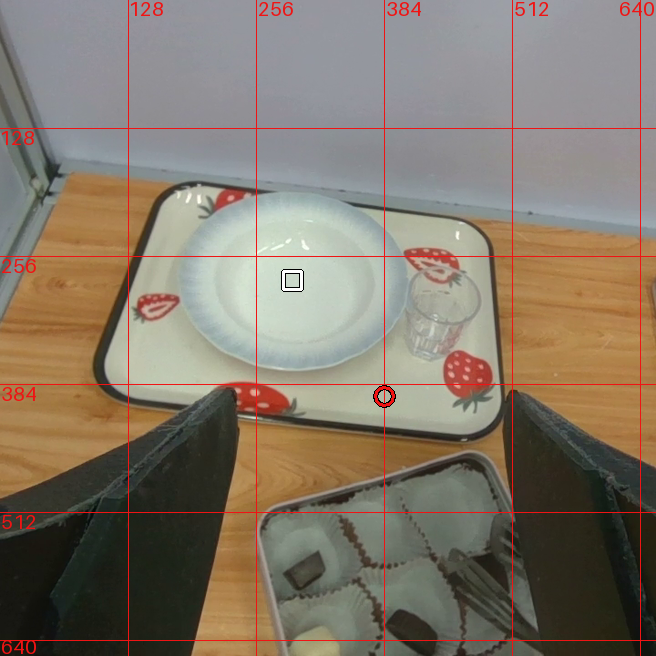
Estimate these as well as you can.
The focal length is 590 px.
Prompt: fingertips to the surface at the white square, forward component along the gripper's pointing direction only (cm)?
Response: Roughly 32.3 cm

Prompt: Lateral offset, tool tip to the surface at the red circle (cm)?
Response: Right: 1.0 cm

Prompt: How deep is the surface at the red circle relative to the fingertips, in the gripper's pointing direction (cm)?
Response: Roughly 21.4 cm

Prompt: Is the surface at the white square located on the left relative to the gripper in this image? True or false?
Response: True

